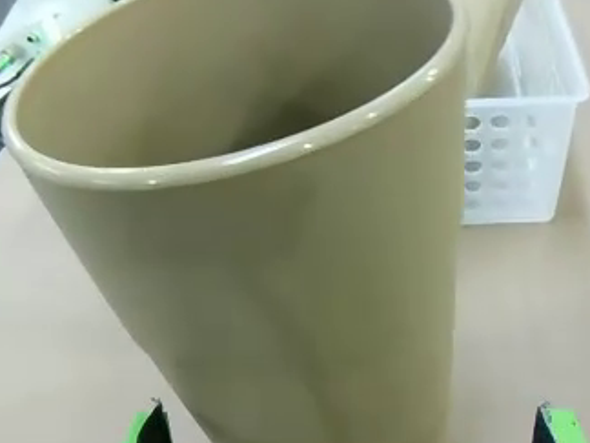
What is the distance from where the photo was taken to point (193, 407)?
0.454 feet

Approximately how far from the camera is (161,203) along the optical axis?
8.8 centimetres

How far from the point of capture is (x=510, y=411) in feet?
0.726

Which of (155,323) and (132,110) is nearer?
(155,323)

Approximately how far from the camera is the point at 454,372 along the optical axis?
0.784 feet

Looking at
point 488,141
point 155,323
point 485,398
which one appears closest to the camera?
point 155,323

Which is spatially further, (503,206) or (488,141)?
(503,206)

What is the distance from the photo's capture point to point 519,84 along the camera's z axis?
1.234ft

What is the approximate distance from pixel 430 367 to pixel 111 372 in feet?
0.572

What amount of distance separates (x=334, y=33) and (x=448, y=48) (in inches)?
1.98

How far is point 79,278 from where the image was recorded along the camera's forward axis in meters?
0.324

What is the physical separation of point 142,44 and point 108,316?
18.4 cm

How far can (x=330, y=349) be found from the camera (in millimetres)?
114

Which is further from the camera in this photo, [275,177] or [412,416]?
[412,416]

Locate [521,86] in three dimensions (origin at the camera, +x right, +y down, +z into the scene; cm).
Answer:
(13.3, -8.1, 37.3)

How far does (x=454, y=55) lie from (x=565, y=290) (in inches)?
7.37

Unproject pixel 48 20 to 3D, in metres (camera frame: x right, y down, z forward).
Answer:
(-0.324, -0.259, 0.801)

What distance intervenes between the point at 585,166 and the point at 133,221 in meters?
0.279

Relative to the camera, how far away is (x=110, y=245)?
3.87 inches

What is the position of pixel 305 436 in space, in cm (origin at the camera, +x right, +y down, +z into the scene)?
(0.2, 4.4, 13.3)

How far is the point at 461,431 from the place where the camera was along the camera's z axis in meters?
0.220

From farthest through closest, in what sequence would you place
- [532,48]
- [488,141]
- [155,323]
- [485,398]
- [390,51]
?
[532,48] → [488,141] → [485,398] → [390,51] → [155,323]

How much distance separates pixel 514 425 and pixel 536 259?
8.4cm
